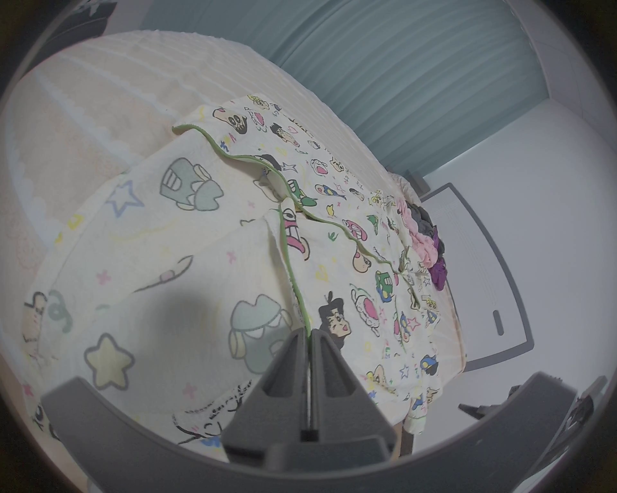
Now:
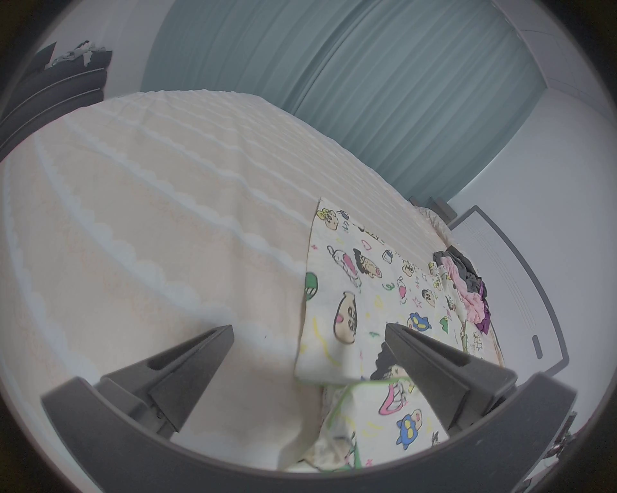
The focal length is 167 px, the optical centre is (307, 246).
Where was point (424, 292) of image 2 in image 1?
[354, 190]
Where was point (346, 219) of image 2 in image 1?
[278, 110]
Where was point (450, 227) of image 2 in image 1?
[421, 198]
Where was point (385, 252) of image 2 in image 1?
[311, 142]
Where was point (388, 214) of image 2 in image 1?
[341, 144]
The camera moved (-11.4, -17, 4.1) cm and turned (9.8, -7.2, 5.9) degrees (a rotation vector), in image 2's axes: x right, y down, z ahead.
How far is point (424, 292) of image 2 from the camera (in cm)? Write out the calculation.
In image 1: (354, 190)
Lens distortion: too large to triangulate
Estimated depth ≈ 30.3 cm
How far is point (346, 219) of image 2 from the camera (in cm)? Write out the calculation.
In image 1: (278, 110)
Lens distortion: too large to triangulate
Estimated depth ≈ 28.5 cm
